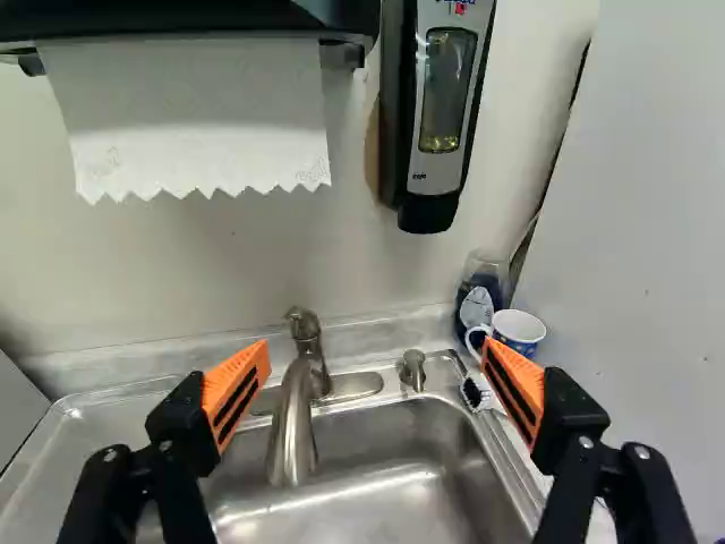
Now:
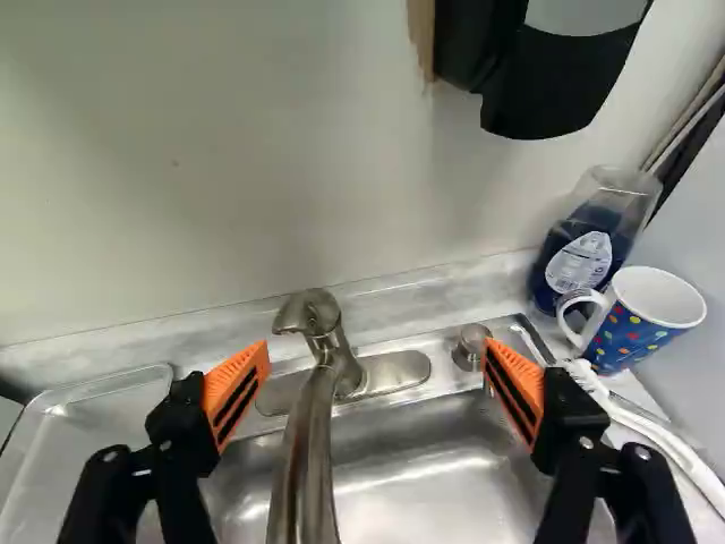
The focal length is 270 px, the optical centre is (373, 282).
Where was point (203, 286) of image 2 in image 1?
[223, 313]
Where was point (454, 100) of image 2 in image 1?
[391, 212]
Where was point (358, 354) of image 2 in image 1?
[331, 372]
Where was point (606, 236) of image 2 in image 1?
[485, 289]
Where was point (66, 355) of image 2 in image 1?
[101, 362]
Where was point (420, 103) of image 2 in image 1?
[372, 212]
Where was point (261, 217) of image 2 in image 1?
[275, 267]
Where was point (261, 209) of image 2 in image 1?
[276, 262]
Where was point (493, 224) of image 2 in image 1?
[424, 282]
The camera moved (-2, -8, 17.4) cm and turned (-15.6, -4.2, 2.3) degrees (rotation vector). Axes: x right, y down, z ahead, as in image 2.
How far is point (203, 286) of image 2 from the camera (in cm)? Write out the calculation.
Match in image 1: (223, 313)
Lens distortion: small
Corrected for the turn = (223, 313) rotated by (15.6, 4.2, -2.3) degrees = (247, 245)
Parallax in x = 247 − 203 = 44 px
Pixels from centre = 247 − 373 = -126 px
Depth = (focal length × move right − pixels from centre × move ahead) ÷ parallax = (270 × (-2) − (-126) × 17.4) ÷ 44 = (-540 − (-2192.4)) ÷ 44 = 1652.4 ÷ 44 = 37.6 cm
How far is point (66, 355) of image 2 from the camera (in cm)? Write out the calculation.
Match in image 1: (101, 362)
Lens distortion: too large to triangulate
Estimated depth ≈ 37.9 cm
